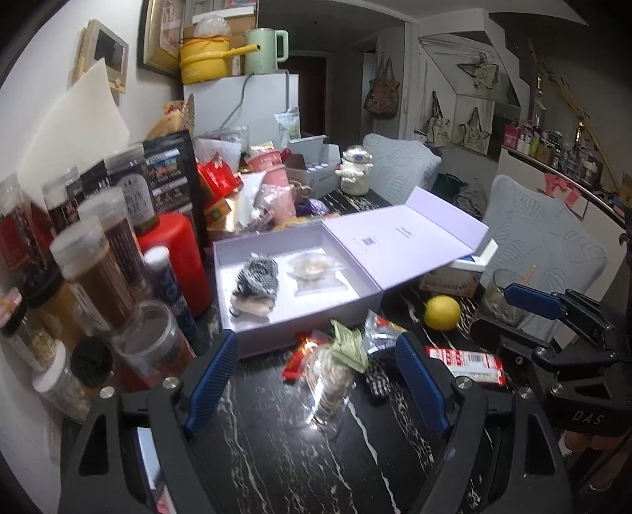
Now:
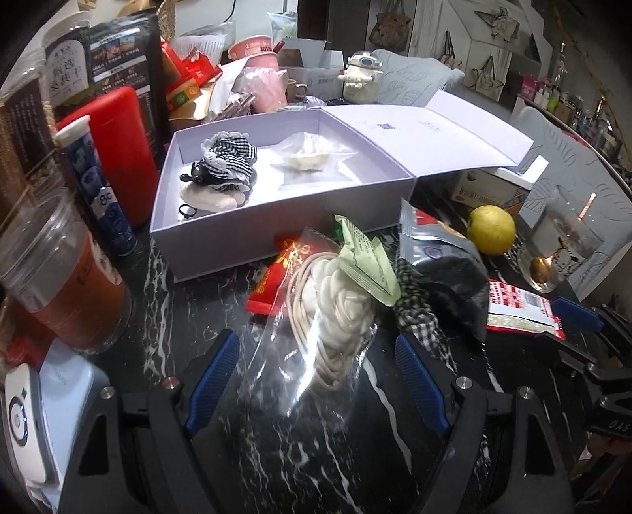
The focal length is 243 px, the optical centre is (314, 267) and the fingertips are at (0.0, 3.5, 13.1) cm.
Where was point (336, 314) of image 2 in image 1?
[330, 377]
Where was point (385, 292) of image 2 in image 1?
[359, 364]
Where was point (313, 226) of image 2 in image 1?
[318, 327]
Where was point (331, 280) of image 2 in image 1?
[328, 360]
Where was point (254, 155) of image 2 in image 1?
[276, 270]
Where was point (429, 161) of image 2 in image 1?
[398, 270]
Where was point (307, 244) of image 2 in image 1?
[314, 340]
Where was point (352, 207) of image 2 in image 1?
[341, 313]
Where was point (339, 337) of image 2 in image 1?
[332, 388]
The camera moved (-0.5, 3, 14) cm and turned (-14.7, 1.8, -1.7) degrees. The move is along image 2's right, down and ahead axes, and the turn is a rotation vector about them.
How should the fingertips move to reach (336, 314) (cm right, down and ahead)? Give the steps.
Same point in image 1: (330, 377)
Lens distortion: too large to triangulate
Depth ≈ 14.2 cm
Right of the camera = (x - centre x) × depth / focal length = (336 - 314) × 14.2 / 243 = 1.3 cm
Down from the camera = (y - centre y) × depth / focal length = (314 - 267) × 14.2 / 243 = 2.7 cm
Offset = (right, down, depth) - fingertips = (1.3, 2.7, 14.2) - (0.0, 3.5, 13.1) = (1.3, -0.8, 1.1) cm
If I closed now, would that point be between the fingertips? maybe
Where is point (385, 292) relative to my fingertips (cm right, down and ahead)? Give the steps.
Same point in image 1: (359, 364)
Lens distortion: small
With the camera's turn undone = (359, 364) rotated by (14.7, -1.8, 1.7) degrees = (347, 298)
Shift in x = 347 - 385 = -38 px
Pixels from centre = 347 - 314 = 33 px
Depth = (focal length × move right - pixels from centre × move ahead) / shift = (243 × (-0.5) - 33 × 14) / (-38) = (-121.5 - 462) / (-38) = -583.5 / (-38) = 15.4 cm
Right of the camera ≈ 4.7 cm
Down from the camera ≈ 1.6 cm
Offset = (right, down, depth) - fingertips = (4.7, 1.6, 15.4) - (0.0, 3.5, 13.1) = (4.7, -1.9, 2.3) cm
If I closed now, would that point be between the fingertips? no
